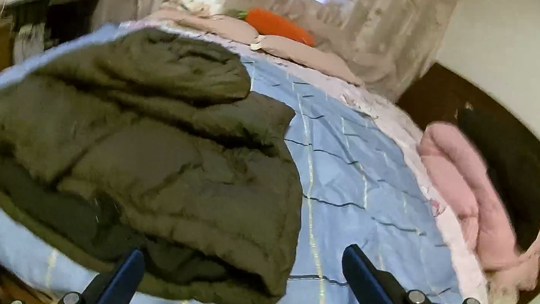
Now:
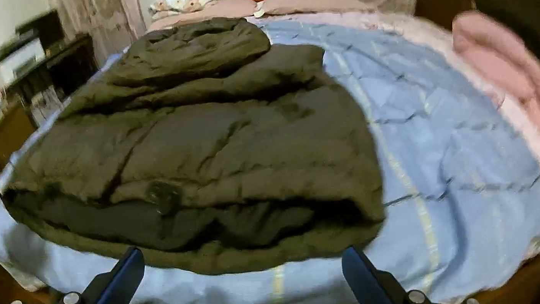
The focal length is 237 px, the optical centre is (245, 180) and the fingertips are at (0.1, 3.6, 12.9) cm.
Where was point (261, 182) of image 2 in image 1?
[192, 233]
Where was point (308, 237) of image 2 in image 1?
[216, 287]
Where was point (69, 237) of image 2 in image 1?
[8, 202]
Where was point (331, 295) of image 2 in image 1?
out of view
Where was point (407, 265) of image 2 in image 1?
out of view
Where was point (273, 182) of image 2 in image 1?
[202, 238]
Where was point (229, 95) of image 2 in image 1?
[193, 129]
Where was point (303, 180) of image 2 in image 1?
[227, 246]
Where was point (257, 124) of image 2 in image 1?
[206, 170]
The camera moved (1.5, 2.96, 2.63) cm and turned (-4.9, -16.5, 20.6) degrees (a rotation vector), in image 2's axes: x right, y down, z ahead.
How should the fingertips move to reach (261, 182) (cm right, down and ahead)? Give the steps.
Same point in image 1: (192, 233)
Lens distortion: small
Corrected for the turn = (192, 233) rotated by (4.9, 16.5, -20.6) degrees = (278, 215)
Parallax in y = 215 − 182 = 33 px
Pixels from centre = 215 − 180 = 35 px
Depth = (focal length × move down − pixels from centre × move ahead) ÷ parallax = (237 × 2.96 − 35 × 2.63) ÷ 33 = (701.52 − 92.05) ÷ 33 = 609.47 ÷ 33 = 18.5 cm
Right of the camera = (x − centre x) × depth ÷ focal length = (261 − 245) × 18.5 ÷ 237 = 1.2 cm
Down from the camera = (y − centre y) × depth ÷ focal length = (182 − 180) × 18.5 ÷ 237 = 0.2 cm
From the fingertips = (right, down, depth) − fingertips = (1.2, 0.2, 18.5) − (0.1, 3.6, 12.9) = (1.1, -3.4, 5.6) cm
Would the fingertips close on that exact spot? no
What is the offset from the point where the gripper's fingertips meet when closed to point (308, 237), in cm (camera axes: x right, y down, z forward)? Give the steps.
Same point in image 1: (216, 287)
Lens distortion: too large to triangulate
Depth ≈ 17.8 cm
Right of the camera ≈ 5.0 cm
Down from the camera ≈ 4.5 cm
From the fingertips = (right, down, depth) − fingertips = (5.0, 4.5, 17.8) − (0.1, 3.6, 12.9) = (4.9, 0.9, 4.9) cm
Would the fingertips close on that exact spot? no
